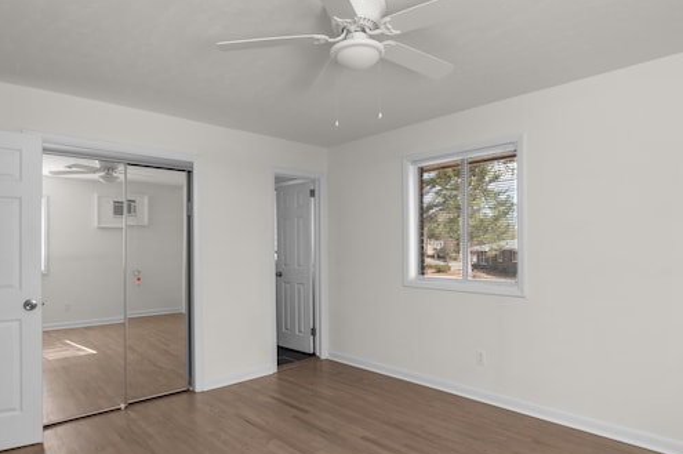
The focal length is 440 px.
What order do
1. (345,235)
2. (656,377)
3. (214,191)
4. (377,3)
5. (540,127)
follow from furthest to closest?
(345,235) → (214,191) → (540,127) → (656,377) → (377,3)

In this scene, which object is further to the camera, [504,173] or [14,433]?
[504,173]

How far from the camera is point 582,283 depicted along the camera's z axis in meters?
3.26

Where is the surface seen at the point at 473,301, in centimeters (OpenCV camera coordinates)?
(118, 66, 391)

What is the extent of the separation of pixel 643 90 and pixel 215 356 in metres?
4.12

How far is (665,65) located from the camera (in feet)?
9.63

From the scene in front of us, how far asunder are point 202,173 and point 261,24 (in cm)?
217

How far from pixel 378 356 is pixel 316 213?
5.98ft

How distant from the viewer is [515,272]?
12.4ft

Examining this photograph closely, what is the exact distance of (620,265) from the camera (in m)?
3.09

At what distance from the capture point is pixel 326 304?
17.4ft

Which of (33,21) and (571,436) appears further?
(571,436)

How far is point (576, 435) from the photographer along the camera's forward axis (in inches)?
123

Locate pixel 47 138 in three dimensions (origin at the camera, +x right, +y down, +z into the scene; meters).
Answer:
(-2.22, -0.66, 3.37)

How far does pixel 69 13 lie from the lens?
231cm

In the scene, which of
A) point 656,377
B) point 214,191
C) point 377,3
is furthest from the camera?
point 214,191

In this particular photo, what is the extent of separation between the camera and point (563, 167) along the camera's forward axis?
3394 mm

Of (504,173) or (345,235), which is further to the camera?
(345,235)

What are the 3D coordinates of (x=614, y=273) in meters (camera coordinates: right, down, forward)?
(1.93, 0.33, 3.11)

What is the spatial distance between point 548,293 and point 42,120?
409 cm

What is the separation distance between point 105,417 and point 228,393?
1.01 m

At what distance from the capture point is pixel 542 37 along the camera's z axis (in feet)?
8.59

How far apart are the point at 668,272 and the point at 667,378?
0.70m
